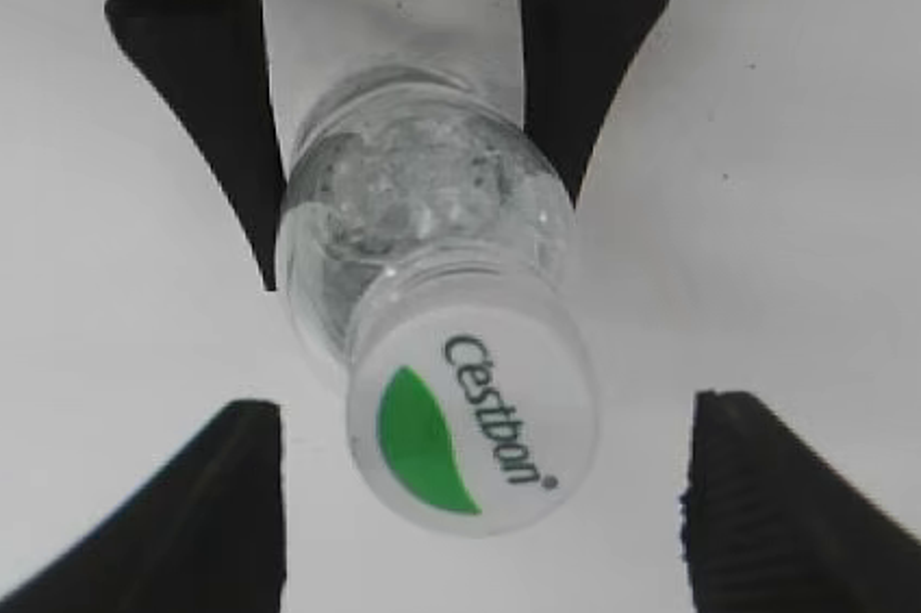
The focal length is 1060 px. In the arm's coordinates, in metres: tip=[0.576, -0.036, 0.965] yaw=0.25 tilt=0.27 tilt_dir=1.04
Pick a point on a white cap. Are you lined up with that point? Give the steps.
White cap: at (468, 414)
Spot straight below the gripper: (479, 448)
Offset right in the image ≈ -0.002 m
Offset up in the image ≈ 0.005 m
Image right, in the arm's axes = (cos(yaw), sin(yaw)) = (cos(0.25), sin(0.25)) = (0.969, 0.247)
Image up, in the arm's axes = (-sin(yaw), cos(yaw)) = (-0.247, 0.969)
Move = offset right × image right + offset up × image up = -0.002 × (0.969, 0.247) + 0.005 × (-0.247, 0.969) = (-0.003, 0.004) m
Goal = tip + move = (0.576, -0.036) + (-0.003, 0.004) = (0.573, -0.032) m
Distance to move = √((-0.003)² + 0.004²) = 0.005 m
Lined up (within 0.02 m)? 0.005 < 0.02, so yes
